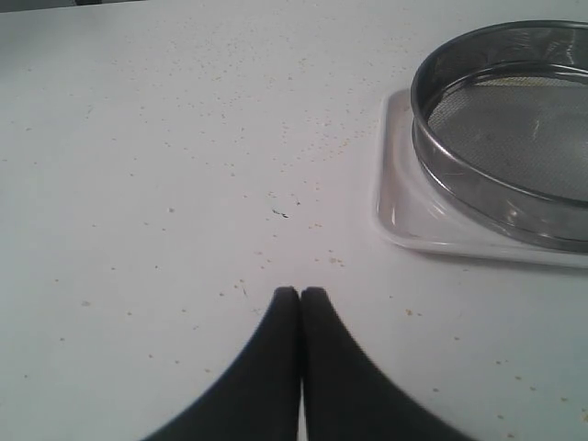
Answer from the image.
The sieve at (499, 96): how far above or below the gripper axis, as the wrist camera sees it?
That's 1.7 centimetres up, gripper frame.

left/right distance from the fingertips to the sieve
Approximately 17.8 centimetres to the right.

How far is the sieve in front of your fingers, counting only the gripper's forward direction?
Approx. 30.3 centimetres.

